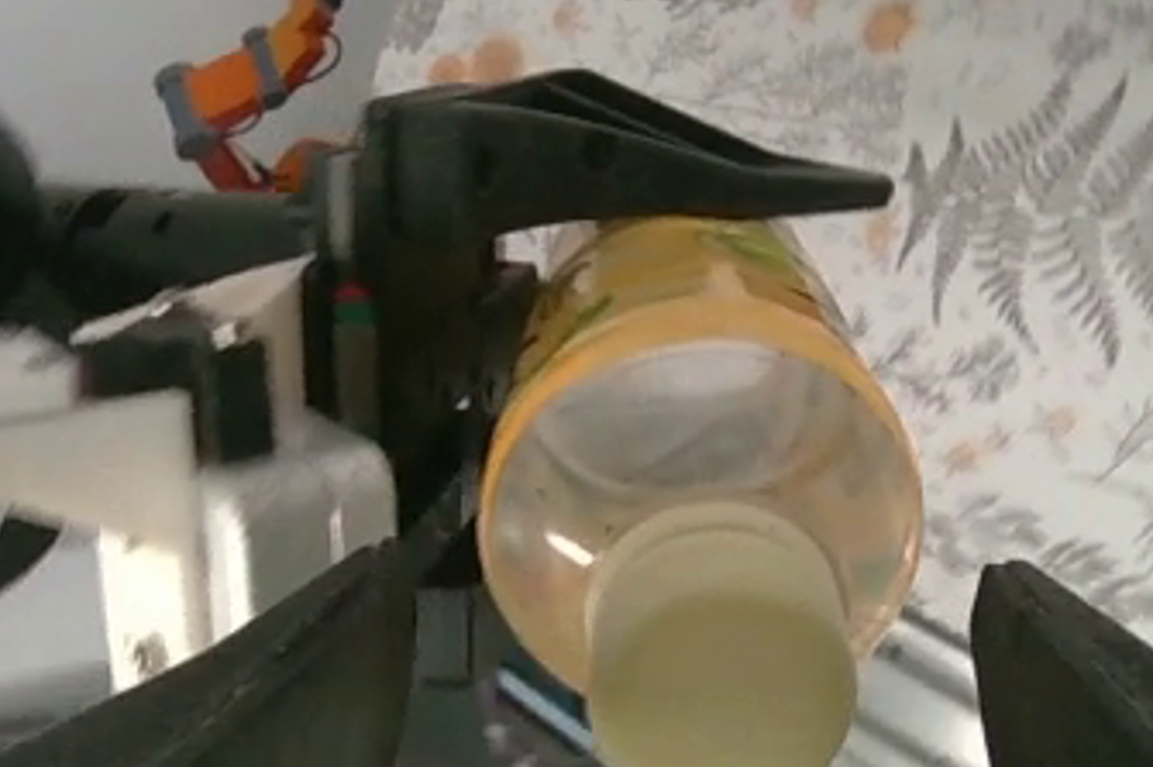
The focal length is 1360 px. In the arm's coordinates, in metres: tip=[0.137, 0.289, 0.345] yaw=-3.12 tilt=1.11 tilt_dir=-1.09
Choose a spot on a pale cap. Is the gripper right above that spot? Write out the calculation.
Pale cap: at (710, 662)
Where the gripper would land: (693, 581)
Error right in the picture ≈ 0.004 m
Error up in the picture ≈ -0.009 m
Picture right, in the arm's axes = (cos(yaw), sin(yaw)) = (cos(-3.12), sin(-3.12)) = (-1.000, -0.022)
Picture up, in the arm's axes = (-sin(yaw), cos(yaw)) = (0.022, -1.000)
Move = error right × picture right + error up × picture up = 0.004 × (-1.000, -0.022) + (-0.009) × (0.022, -1.000) = (-0.004, 0.009) m
New position = tip + move = (0.137, 0.289) + (-0.004, 0.009) = (0.133, 0.298) m
Length of the move = √((-0.004)² + 0.009²) = 0.010 m
Lined up (within 0.02 m)? 0.010 < 0.02, so yes
